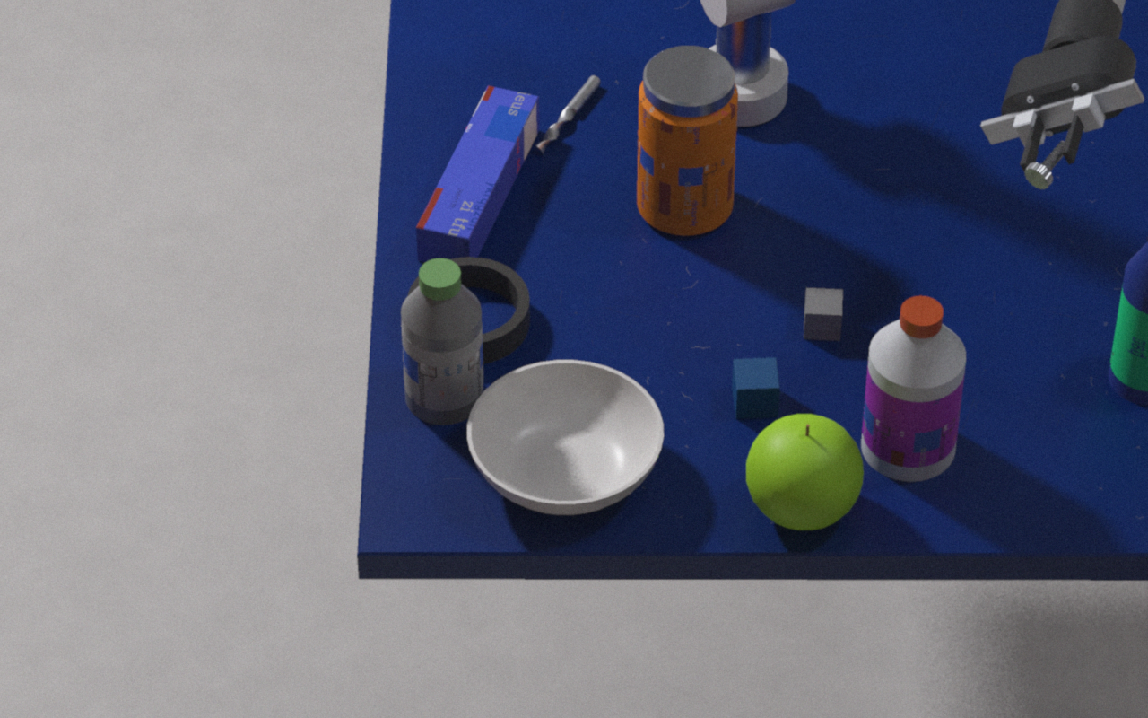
How far into the scene is point (505,675), counting from the camera?
1) 3.57 m
2) 1.80 m
1
Distance of the jar at (687,140) from the lens?
1) 0.48 m
2) 2.63 m
3) 0.85 m
4) 1.49 m
2
need distance the cube at (755,388) to the box at (478,176)
1) 0.31 m
2) 0.17 m
1
distance from camera to point (730,22)?
1) 1.54 m
2) 2.73 m
2
What depth would a depth sensor at the camera report for the cube at (755,388)?
1) 2.55 m
2) 5.49 m
1
So how far away from us is the box at (478,176) in this picture?
1) 2.71 m
2) 5.41 m
3) 10.82 m
1
